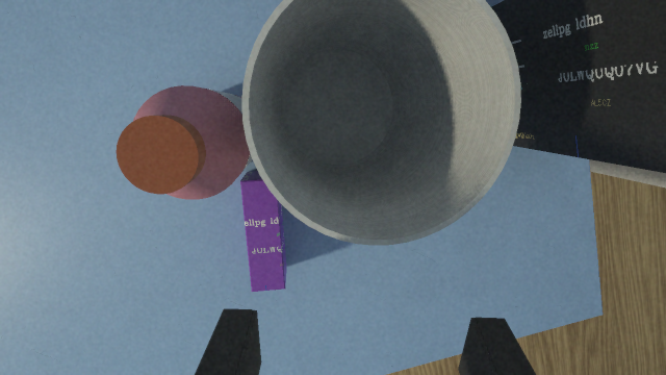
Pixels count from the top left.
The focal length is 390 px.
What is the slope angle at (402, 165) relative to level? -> 88 degrees
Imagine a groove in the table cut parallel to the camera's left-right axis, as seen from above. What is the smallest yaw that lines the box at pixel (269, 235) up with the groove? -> 87 degrees
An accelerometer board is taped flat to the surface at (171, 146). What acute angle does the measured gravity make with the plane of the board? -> 90 degrees
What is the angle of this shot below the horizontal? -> 77 degrees
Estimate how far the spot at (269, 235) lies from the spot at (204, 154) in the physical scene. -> 121mm
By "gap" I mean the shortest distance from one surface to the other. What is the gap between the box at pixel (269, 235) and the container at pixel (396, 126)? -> 18mm
